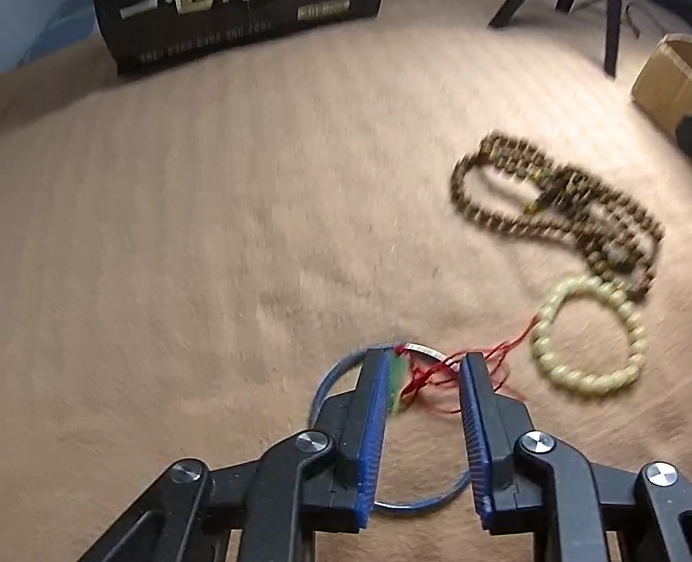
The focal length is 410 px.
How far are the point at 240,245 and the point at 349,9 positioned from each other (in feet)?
0.775

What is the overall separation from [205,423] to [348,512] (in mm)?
115

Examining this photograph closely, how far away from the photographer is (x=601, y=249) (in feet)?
0.618

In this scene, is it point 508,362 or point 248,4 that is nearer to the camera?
point 508,362

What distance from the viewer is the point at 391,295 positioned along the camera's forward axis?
0.183 meters

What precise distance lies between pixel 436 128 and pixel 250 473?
22.1 centimetres

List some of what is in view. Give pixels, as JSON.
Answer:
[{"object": "cream bead bracelet", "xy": [587, 335]}, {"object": "thin blue bangle", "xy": [331, 374]}, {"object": "long brown bead string", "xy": [561, 208]}, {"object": "green pendant", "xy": [398, 387]}]

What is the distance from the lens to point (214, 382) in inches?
6.52

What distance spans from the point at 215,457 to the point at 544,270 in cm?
17.4

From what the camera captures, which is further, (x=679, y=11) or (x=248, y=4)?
(x=679, y=11)

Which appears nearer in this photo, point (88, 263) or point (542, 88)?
point (88, 263)

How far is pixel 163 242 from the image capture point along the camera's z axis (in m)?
0.199

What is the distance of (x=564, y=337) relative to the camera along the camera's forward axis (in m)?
0.168

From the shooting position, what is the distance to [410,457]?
149 millimetres

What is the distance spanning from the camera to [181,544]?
0.158 ft

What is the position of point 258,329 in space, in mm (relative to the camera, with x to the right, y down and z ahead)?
(-39, 21, 177)

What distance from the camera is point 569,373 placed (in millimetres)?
158

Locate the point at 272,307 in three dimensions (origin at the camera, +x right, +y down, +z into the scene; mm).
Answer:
(-33, 12, 182)
